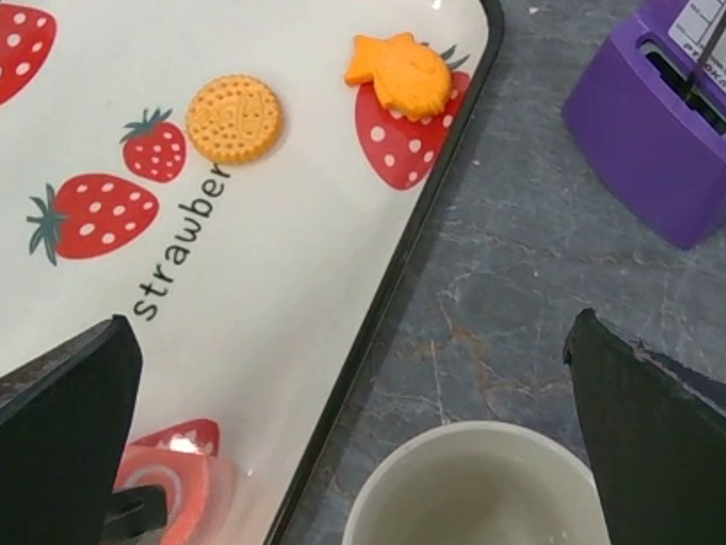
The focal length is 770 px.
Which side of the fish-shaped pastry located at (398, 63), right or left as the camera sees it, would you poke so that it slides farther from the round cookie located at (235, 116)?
left
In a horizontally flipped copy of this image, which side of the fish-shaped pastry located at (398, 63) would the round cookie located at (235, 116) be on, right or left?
right
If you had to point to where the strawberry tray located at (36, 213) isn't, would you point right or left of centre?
right
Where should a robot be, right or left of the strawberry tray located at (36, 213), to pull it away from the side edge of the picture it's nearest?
right
